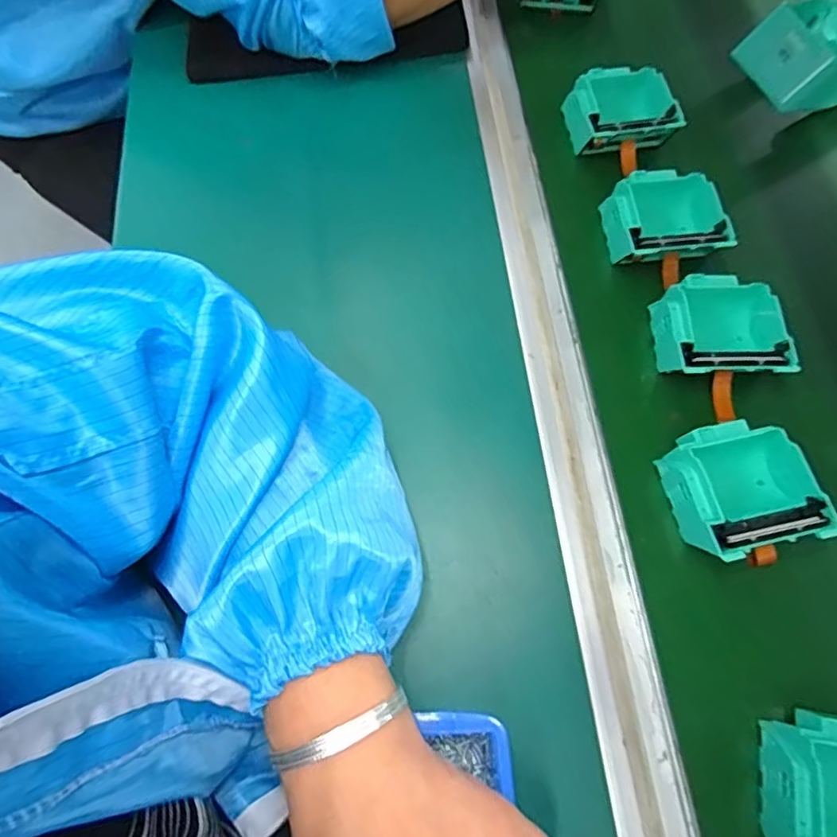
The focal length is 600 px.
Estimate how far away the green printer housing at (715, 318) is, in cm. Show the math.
Opposite edges: (649, 325), (786, 323)
Actual span ~ 9.3 cm
Apparent span = sqrt((786 - 649)**2 + (325 - 323)**2) = 137 px
Distance = focal length * actual span / apparent span = 600 * 9.3 / 137 = 40.7 cm
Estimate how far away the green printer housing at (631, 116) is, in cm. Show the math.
Opposite edges: (561, 110), (683, 111)
Actual span ~ 10.0 cm
Apparent span = sqrt((683 - 561)**2 + (111 - 110)**2) = 122 px
Distance = focal length * actual span / apparent span = 600 * 10.0 / 122 = 49.2 cm
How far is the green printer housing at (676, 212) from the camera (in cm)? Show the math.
Opposite edges: (600, 218), (729, 218)
Actual span ~ 9.6 cm
Apparent span = 729 - 600 = 129 px
Distance = focal length * actual span / apparent span = 600 * 9.6 / 129 = 44.7 cm
